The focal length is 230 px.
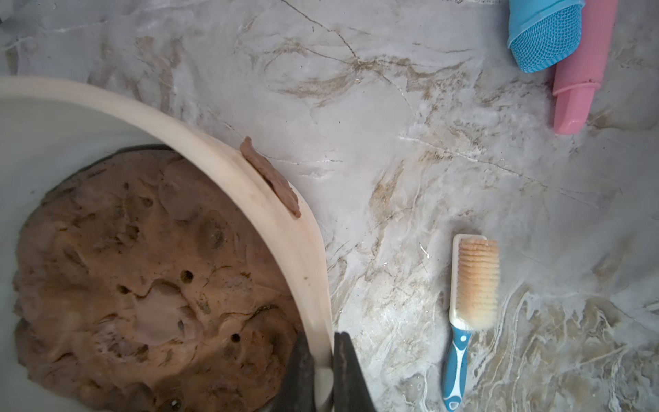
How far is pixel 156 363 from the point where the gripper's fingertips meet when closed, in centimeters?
8.2

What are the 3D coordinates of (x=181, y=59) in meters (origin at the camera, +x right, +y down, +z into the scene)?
(-0.147, -0.148, 0.235)

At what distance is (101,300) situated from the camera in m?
0.109

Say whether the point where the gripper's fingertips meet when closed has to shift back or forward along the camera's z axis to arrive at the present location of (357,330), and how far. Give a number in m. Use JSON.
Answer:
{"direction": "forward", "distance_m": 0.167}

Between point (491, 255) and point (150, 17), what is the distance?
405mm

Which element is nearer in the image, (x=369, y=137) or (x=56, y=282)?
(x=56, y=282)

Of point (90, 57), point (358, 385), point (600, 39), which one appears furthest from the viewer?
point (90, 57)

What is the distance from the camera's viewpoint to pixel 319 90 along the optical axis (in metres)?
0.237

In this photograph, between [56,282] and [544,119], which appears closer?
[56,282]

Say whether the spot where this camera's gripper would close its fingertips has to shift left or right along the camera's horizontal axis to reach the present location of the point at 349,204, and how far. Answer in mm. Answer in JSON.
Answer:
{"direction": "right", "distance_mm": 26}

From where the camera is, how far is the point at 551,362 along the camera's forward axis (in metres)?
0.265

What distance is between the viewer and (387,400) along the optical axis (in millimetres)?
271

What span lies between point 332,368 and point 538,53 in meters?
0.290

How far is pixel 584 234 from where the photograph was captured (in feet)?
0.819

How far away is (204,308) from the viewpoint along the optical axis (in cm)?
10.9

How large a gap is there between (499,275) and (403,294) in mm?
108

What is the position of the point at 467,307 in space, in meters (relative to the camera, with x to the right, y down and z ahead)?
(0.139, 0.086, 0.226)

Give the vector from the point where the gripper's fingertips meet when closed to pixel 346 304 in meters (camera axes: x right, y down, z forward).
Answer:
(0.024, 0.044, 0.164)

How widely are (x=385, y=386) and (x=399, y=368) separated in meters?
0.026

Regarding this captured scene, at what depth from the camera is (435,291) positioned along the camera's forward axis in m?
0.258

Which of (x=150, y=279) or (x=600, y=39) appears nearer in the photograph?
(x=150, y=279)

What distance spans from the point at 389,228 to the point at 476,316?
11.2 cm

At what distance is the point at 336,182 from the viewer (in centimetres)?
24.6

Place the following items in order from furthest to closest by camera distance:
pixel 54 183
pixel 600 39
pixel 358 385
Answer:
pixel 600 39 → pixel 54 183 → pixel 358 385

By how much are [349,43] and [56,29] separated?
0.974ft

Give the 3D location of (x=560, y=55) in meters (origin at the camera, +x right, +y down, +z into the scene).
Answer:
(0.207, -0.131, 0.204)

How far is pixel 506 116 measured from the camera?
238 millimetres
